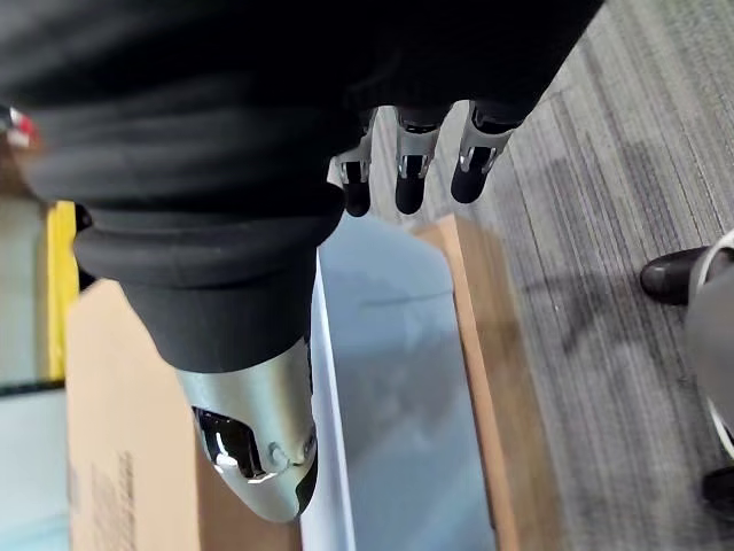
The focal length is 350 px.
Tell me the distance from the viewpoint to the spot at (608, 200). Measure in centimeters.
52.7 cm.

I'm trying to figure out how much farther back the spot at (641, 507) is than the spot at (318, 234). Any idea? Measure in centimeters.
42.9 cm.

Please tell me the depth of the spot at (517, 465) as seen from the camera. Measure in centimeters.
53.2 cm.

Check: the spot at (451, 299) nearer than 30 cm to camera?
No.

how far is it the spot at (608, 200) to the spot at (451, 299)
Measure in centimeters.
28.2 cm.

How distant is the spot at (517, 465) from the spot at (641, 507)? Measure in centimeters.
17.3 cm.

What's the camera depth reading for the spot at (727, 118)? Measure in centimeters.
45.0 cm.

